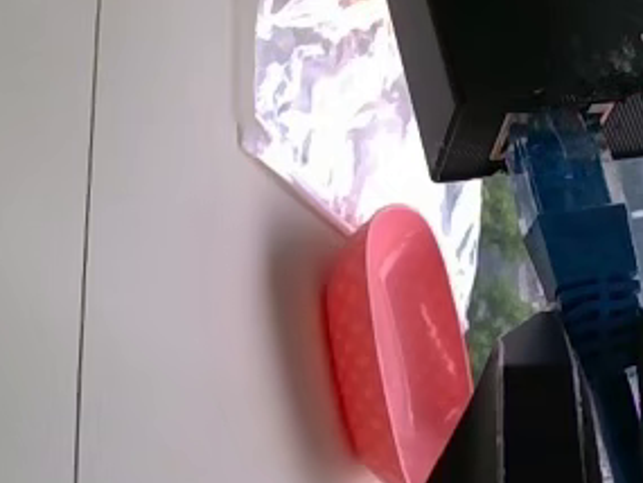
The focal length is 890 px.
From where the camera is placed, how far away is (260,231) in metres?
0.446

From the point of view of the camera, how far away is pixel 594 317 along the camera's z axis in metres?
0.091

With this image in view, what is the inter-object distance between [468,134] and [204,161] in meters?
0.312

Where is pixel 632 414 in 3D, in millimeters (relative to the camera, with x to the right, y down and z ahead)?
(32, 18, 87)

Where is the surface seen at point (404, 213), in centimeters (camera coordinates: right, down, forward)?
(5.3, -1.7, 55.5)

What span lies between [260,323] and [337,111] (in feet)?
0.490

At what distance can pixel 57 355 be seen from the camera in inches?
11.45

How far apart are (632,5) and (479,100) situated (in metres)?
0.025

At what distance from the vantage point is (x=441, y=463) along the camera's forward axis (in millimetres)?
73

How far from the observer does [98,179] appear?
33.5 centimetres

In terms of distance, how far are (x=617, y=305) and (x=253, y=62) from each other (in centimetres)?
40.0

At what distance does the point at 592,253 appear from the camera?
0.309 ft

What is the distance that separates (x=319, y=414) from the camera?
18.09 inches

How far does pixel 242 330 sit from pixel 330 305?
83mm

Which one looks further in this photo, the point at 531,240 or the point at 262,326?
the point at 262,326

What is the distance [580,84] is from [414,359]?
468 mm

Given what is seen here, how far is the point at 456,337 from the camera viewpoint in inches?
23.07

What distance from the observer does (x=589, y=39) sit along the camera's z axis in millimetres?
107

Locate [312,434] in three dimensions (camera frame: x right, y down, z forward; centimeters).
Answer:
(-0.4, 9.7, 44.7)

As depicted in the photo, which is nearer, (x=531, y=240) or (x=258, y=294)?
(x=531, y=240)
